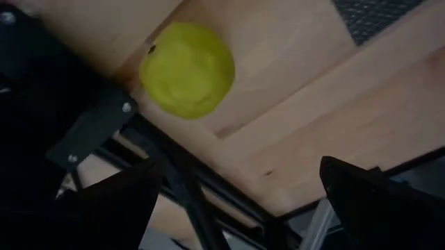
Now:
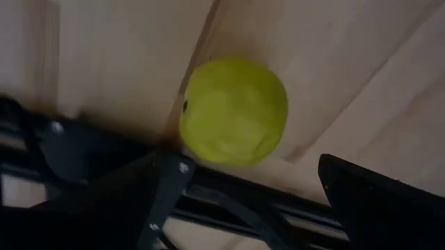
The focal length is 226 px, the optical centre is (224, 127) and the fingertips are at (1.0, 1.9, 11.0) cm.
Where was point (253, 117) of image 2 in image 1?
[205, 75]
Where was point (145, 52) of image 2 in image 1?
out of view
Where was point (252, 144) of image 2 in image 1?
[198, 96]
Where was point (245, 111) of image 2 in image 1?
[200, 68]
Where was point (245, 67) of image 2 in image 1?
[213, 37]
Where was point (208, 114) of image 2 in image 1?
[171, 61]
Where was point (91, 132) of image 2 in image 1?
[46, 39]
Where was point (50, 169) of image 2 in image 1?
out of view
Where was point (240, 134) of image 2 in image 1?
[190, 86]
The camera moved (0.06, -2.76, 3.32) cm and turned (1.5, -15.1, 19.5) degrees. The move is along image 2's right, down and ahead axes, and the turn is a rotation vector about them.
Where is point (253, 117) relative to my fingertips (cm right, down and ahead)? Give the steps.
Same point in image 1: (205, 75)
Lens distortion: small
Without the rotation = (205, 75) rotated by (-1.5, 15.1, -19.5) degrees = (248, 80)
Disparity in y = 80 − 117 = -37 px
Pixels from centre = 80 − 127 = -47 px
Depth = (focal length × move down − pixels from centre × move ahead) / disparity = (226 × (-2.76) − (-47) × 3.32) / (-37) = (-623.76 − (-156.04)) / (-37) = -467.72 / (-37) = 12.6 cm
Right of the camera = (x − centre x) × depth / focal length = (253 − 224) × 12.6 / 226 = 1.6 cm
Down from the camera = (y − centre y) × depth / focal length = (117 − 127) × 12.6 / 226 = -0.6 cm
From the fingertips = (right, down, depth) − fingertips = (1.6, -0.6, 12.6) − (1.0, 1.9, 11.0) = (0.6, -2.5, 1.6) cm
Would closing now pinch that exact spot? no
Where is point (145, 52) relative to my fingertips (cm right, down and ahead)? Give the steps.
Same point in image 1: out of view, so can't triangulate
Estimated depth ≈ 16.9 cm
Right of the camera = (x − centre x) × depth / focal length = (145 − 224) × 16.9 / 226 = -5.9 cm
Down from the camera = (y − centre y) × depth / focal length = (52 − 127) × 16.9 / 226 = -5.6 cm
From the fingertips = (right, down, depth) − fingertips = (-5.9, -5.6, 16.9) − (1.0, 1.9, 11.0) = (-6.9, -7.5, 5.9) cm
Would closing now pinch that exact spot? no
